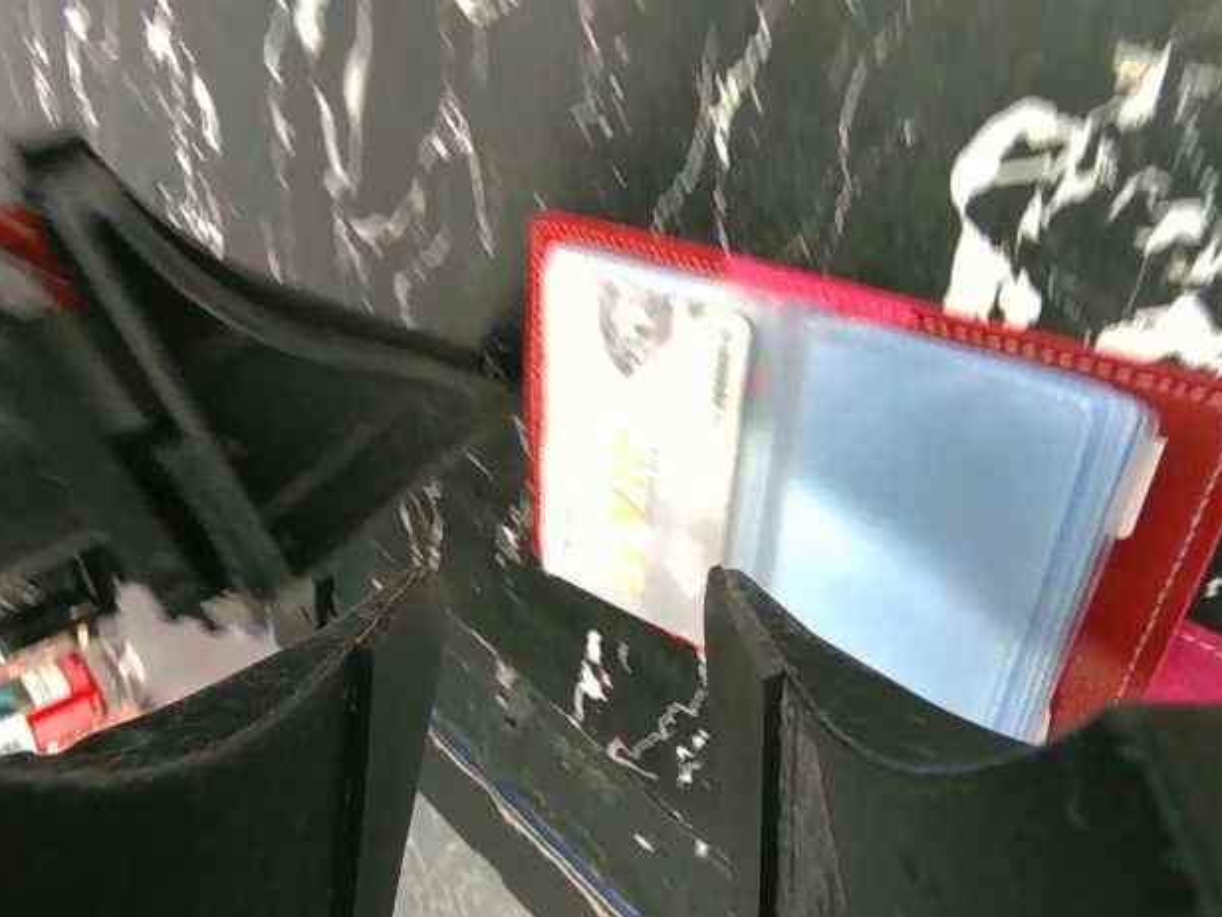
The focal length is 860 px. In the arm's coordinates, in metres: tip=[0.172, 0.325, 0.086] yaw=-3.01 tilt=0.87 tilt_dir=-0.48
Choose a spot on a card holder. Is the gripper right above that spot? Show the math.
Card holder: pixel (1205, 411)
Where the gripper would land: (765, 485)
Offset right in the picture ≈ 0.074 m
Offset up in the picture ≈ 0.034 m
Picture right, in the arm's axes = (cos(yaw), sin(yaw)) = (cos(-3.01), sin(-3.01)) = (-0.991, -0.131)
Picture up, in the arm's axes = (-sin(yaw), cos(yaw)) = (0.131, -0.991)
Move = offset right × picture right + offset up × picture up = 0.074 × (-0.991, -0.131) + 0.034 × (0.131, -0.991) = (-0.069, -0.043) m
Target = tip + move = (0.172, 0.325) + (-0.069, -0.043) = (0.103, 0.282) m
Distance to move = √((-0.069)² + (-0.043)²) = 0.081 m
Lined up (within 0.02 m)? 0.081 ≥ 0.02, so no
